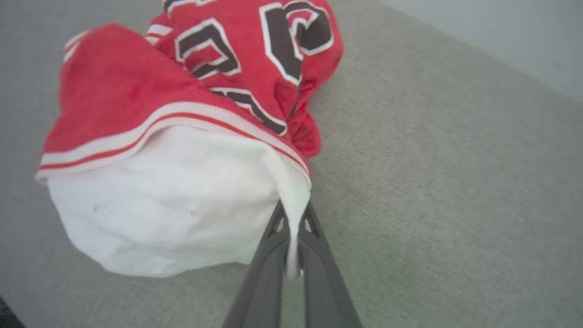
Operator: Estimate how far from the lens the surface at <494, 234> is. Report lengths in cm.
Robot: 16.3 cm.
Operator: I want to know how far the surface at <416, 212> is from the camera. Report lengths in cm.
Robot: 16.6 cm.
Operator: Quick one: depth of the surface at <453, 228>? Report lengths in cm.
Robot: 16.3 cm.
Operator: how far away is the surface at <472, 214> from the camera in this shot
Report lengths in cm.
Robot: 16.8 cm.
